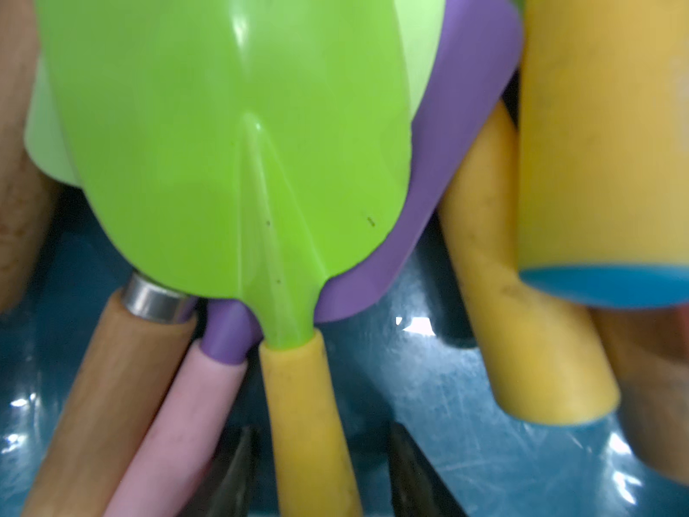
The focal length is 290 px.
| farther from camera (the spot at pixel x=538, y=346 vs the spot at pixel x=445, y=332) | The spot at pixel x=445, y=332. |
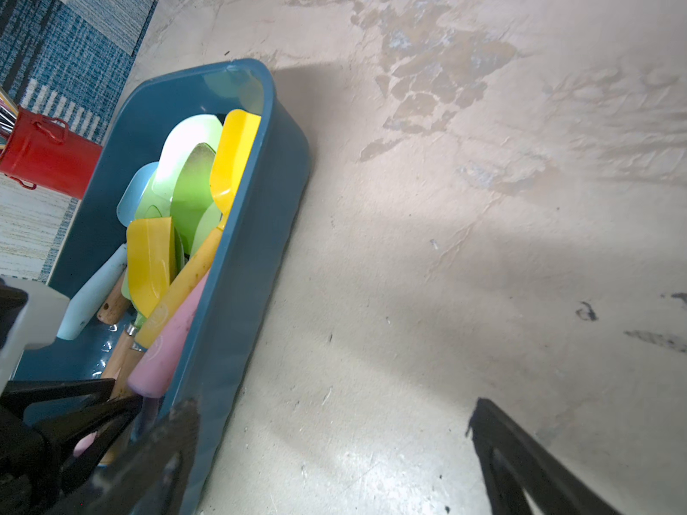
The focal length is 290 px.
| farther from camera (the spot at pixel x=290, y=306 vs the spot at pixel x=423, y=285) | The spot at pixel x=290, y=306. |
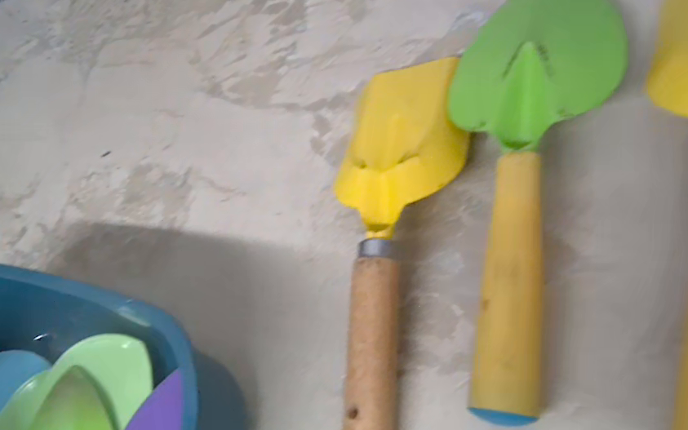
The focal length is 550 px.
| farther from camera (the spot at pixel x=623, y=429 vs the spot at pixel x=631, y=108) | The spot at pixel x=631, y=108. |
